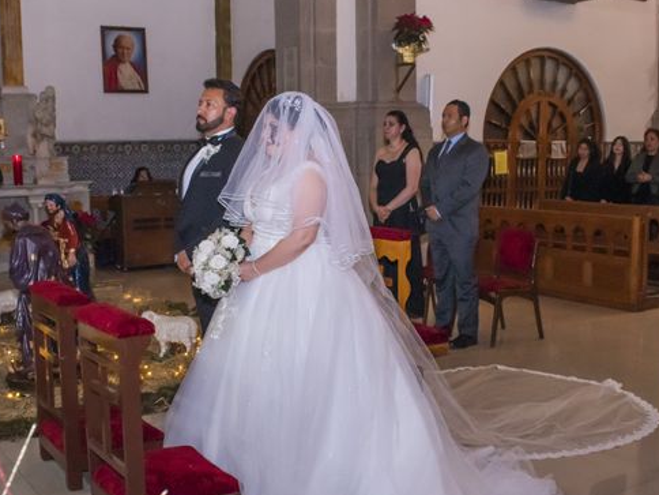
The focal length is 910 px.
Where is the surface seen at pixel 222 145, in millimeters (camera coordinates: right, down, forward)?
(-558, -532, 4728)

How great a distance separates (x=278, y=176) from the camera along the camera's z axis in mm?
3933

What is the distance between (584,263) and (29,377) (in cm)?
537

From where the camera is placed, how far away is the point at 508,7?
38.3 feet

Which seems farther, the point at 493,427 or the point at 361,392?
the point at 493,427

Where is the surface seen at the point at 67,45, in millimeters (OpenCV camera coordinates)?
(-3677, -2826, 12694)

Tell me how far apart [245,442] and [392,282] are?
282 cm

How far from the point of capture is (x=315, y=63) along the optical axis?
10051 millimetres

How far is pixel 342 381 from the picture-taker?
3.70 metres

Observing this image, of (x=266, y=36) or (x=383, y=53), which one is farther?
(x=266, y=36)

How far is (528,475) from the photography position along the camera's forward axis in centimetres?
409

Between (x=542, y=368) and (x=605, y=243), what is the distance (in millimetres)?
2758

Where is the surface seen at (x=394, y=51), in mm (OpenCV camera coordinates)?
(719, -2185, 10189)

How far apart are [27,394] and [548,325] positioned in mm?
4346

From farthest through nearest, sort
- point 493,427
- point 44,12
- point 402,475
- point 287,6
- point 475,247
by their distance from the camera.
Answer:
point 44,12
point 287,6
point 475,247
point 493,427
point 402,475

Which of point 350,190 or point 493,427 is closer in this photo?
point 350,190

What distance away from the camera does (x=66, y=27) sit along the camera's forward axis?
12677 millimetres

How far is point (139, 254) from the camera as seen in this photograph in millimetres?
11278

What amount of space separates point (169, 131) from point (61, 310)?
994 centimetres

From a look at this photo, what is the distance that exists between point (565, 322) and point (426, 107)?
121 inches

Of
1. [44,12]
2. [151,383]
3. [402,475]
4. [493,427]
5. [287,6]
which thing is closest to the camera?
[402,475]

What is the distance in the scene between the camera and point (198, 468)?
3643mm

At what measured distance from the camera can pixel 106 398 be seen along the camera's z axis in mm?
3589
